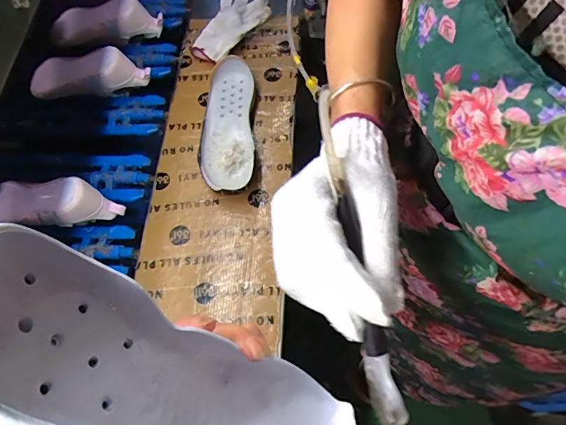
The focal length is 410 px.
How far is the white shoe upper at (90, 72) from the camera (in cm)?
75.8
